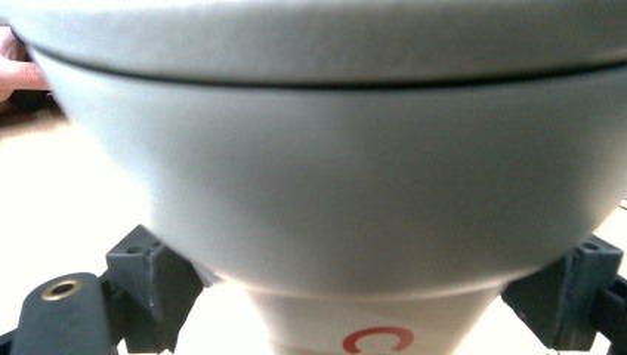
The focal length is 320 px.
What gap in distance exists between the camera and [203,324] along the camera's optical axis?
0.486 feet

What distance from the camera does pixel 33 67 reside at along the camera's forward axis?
0.266 m

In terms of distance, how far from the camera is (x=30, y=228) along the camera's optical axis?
0.649 ft

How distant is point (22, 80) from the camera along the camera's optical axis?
0.265m

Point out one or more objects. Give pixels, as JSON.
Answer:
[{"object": "cup", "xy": [333, 184]}]

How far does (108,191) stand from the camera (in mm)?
225

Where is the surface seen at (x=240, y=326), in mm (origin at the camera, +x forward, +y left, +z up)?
(147, 33, -68)

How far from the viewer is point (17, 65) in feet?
0.865

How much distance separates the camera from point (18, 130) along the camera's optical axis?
294mm

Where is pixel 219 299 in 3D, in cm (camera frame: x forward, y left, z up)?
(15.8, 4.6, -6.0)

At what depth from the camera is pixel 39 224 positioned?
201mm

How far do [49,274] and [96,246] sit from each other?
0.025 metres

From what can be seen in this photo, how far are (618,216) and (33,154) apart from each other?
0.420m
